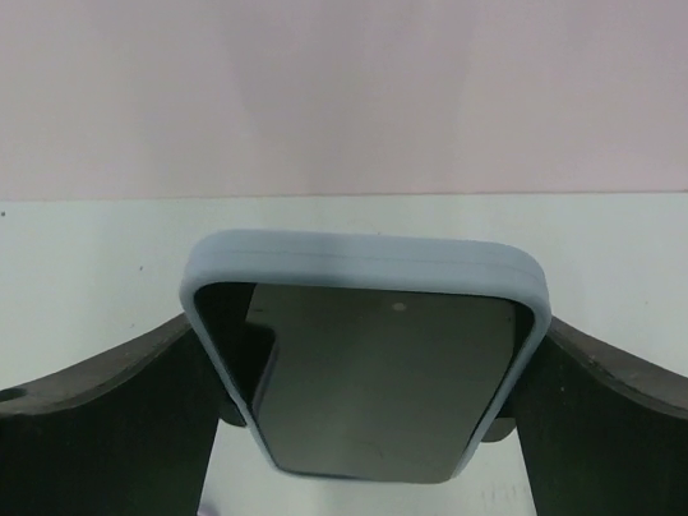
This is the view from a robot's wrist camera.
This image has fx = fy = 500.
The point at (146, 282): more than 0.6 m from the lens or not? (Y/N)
N
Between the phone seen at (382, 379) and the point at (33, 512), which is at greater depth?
The phone seen at (382, 379) is deeper.
